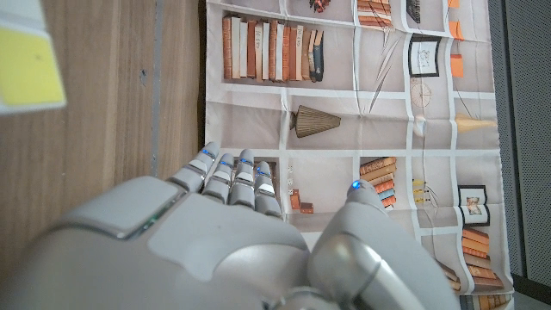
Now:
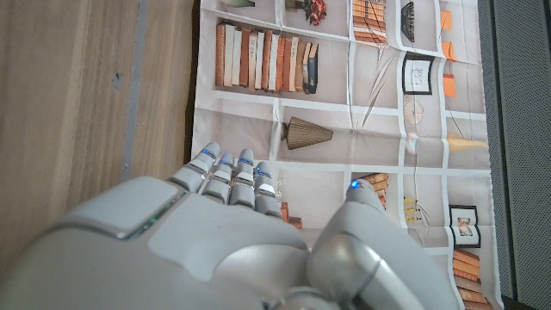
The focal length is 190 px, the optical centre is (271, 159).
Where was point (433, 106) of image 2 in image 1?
[441, 87]
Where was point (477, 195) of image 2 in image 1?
[486, 174]
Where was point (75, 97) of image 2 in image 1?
[114, 94]
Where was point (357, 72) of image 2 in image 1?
[363, 57]
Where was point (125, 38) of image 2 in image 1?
[147, 36]
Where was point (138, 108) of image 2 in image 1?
[160, 103]
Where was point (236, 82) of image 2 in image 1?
[244, 74]
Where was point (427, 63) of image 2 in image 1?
[434, 44]
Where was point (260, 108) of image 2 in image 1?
[268, 99]
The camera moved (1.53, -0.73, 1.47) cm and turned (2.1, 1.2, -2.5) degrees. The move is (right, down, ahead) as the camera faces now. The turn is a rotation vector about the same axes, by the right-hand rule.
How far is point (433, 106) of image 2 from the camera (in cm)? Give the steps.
In image 1: (441, 87)
Lens distortion: small, but non-square pixels can throw off triangulation
Depth by eye ~ 54.9 cm
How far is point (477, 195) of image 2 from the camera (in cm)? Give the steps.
In image 1: (486, 174)
Lens distortion: small
Corrected for the turn = (486, 174) rotated by (-2.1, -1.2, 2.5) degrees = (477, 190)
Parallax in y = 190 - 195 = -5 px, too small to triangulate
Depth by eye ~ 55.3 cm
